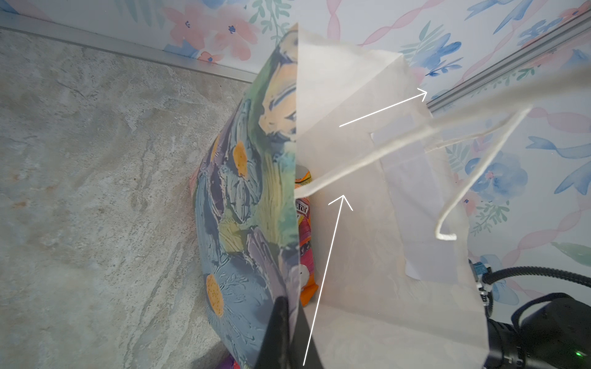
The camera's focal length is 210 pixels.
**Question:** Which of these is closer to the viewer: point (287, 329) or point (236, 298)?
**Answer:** Point (287, 329).

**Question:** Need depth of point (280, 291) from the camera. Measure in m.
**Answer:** 0.085 meters.

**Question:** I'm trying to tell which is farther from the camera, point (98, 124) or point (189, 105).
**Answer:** Point (189, 105).

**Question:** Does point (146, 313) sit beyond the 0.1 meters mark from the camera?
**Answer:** Yep.

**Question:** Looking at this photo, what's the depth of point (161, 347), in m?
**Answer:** 0.249 meters.

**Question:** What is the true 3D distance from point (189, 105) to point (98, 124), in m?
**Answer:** 0.120 meters.

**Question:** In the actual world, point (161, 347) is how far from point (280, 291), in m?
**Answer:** 0.264 meters.

